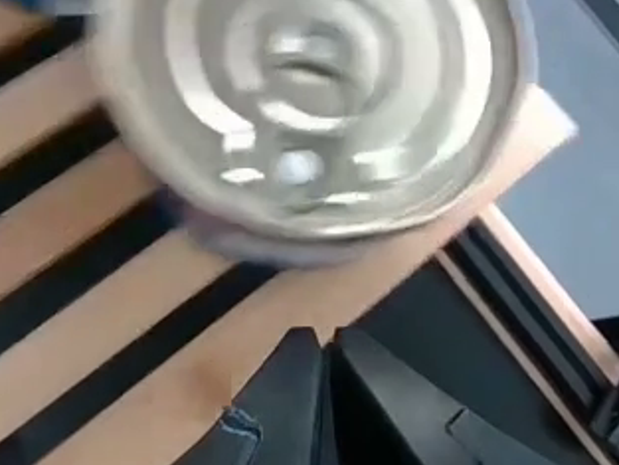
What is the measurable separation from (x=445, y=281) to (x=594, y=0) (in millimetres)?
1458

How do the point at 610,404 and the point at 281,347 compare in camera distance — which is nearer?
the point at 281,347

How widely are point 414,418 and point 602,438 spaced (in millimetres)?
300

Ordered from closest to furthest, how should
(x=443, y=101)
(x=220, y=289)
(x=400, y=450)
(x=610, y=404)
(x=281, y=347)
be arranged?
(x=400, y=450)
(x=281, y=347)
(x=443, y=101)
(x=220, y=289)
(x=610, y=404)

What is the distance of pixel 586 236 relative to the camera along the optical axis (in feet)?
4.596

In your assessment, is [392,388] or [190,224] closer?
[392,388]

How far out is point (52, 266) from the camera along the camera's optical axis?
15.0 centimetres

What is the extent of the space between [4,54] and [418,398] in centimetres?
13.9

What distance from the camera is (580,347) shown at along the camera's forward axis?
0.344 meters

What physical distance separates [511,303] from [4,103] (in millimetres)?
271

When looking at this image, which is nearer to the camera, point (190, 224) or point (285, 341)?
point (285, 341)

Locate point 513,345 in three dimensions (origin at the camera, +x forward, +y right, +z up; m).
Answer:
(0.350, 0.109, -0.061)

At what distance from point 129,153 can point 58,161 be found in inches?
0.69

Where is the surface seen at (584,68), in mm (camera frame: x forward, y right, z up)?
(1506, 623, 373)

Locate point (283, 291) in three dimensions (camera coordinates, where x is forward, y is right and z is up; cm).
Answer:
(15.8, -0.7, -1.5)

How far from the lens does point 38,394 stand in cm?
14.1

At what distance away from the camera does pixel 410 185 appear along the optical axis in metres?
0.129

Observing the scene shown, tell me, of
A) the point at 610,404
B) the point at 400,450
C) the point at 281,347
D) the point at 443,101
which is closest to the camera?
the point at 400,450

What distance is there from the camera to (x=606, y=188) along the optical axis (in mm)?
1440

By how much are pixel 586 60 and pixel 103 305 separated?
157.7 cm

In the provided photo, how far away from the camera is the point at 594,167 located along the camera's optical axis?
1448mm

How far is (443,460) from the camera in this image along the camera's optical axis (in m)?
0.064

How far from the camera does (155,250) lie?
0.507 ft
